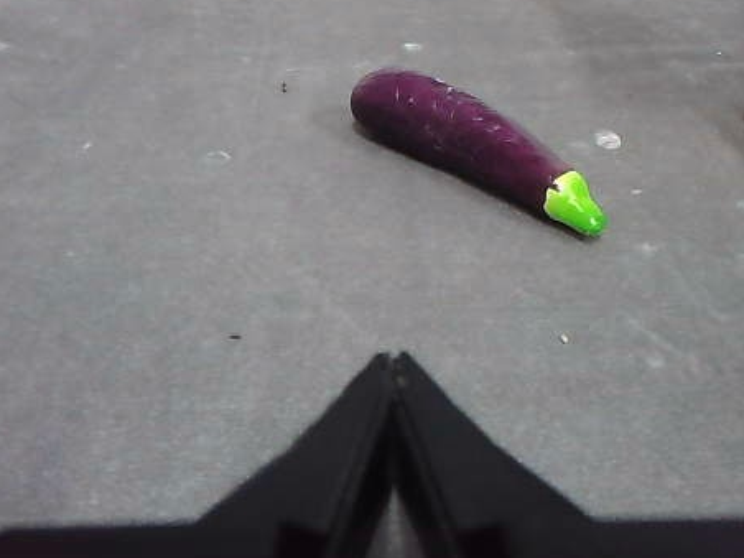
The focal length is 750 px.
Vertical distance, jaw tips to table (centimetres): 11.4
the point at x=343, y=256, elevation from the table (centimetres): 0.0
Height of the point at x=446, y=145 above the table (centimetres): 1.9
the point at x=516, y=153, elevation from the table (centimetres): 2.8
